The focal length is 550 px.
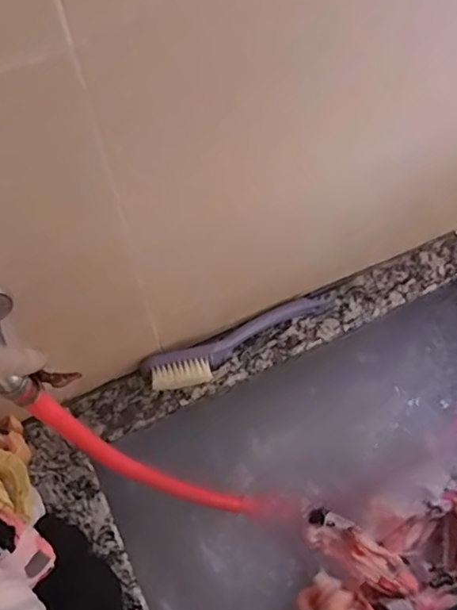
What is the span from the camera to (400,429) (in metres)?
0.700

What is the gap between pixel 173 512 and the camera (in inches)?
25.15

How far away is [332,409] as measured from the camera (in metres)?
0.724

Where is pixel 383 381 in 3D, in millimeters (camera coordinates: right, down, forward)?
(209, 103, 739)

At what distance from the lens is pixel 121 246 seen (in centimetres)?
41.4

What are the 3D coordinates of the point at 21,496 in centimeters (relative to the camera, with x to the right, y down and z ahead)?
(-18.7, 17.4, 49.3)

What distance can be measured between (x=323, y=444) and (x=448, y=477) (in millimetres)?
152

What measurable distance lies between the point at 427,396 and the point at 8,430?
1.692ft

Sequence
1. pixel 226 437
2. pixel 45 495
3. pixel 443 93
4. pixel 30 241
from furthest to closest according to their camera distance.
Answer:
pixel 226 437 > pixel 443 93 > pixel 45 495 > pixel 30 241

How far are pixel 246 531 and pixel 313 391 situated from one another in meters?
0.202

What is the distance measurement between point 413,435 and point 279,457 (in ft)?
0.570

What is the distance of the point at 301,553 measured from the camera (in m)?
0.640

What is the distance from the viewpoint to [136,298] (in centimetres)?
49.4

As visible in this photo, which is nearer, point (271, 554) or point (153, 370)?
point (153, 370)

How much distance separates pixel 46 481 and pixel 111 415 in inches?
3.66

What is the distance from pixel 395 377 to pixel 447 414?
0.081m

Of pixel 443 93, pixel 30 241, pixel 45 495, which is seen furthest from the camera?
pixel 443 93

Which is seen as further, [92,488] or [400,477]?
[400,477]

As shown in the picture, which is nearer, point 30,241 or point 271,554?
point 30,241

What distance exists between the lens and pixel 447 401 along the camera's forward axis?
0.716m

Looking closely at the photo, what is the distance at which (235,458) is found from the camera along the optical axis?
67.3cm

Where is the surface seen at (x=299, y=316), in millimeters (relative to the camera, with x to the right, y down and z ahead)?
(82, 14, 639)

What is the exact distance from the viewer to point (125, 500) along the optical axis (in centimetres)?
62.8
